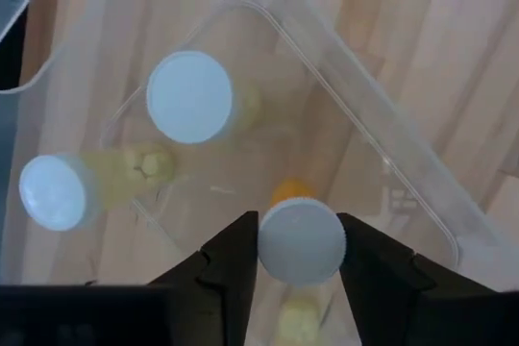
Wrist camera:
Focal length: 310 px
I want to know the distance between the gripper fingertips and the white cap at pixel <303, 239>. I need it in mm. Approx. 22 millimetres.
